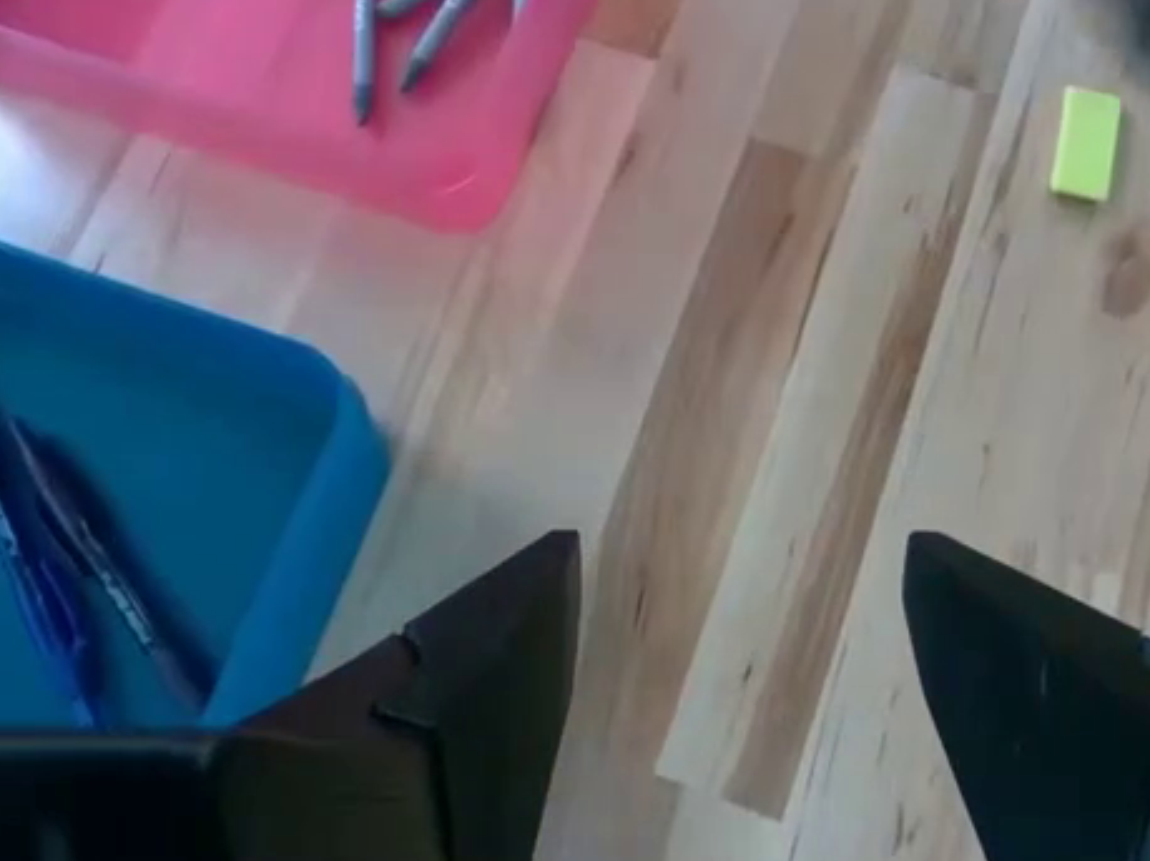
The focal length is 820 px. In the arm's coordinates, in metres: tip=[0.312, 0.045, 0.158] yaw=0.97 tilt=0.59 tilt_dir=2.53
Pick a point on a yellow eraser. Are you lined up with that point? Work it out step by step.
Yellow eraser: pixel (1093, 109)
Going straight down, the gripper lands at: (714, 610)
Gap right in the image ≈ 0.151 m
Gap up in the image ≈ 0.191 m
Image right, in the arm's axes = (cos(yaw), sin(yaw)) = (cos(0.97), sin(0.97)) = (0.565, 0.825)
Image up, in the arm's axes = (-sin(yaw), cos(yaw)) = (-0.825, 0.565)
Move = gap right * image right + gap up * image up = 0.151 * (0.565, 0.825) + 0.191 * (-0.825, 0.565) = (-0.072, 0.232) m
Target = tip + move = (0.312, 0.045) + (-0.072, 0.232) = (0.240, 0.277) m
Length of the move = sqrt((-0.072)^2 + 0.232^2) = 0.243 m
Lined up (within 0.02 m)? 0.243 >= 0.02, so no
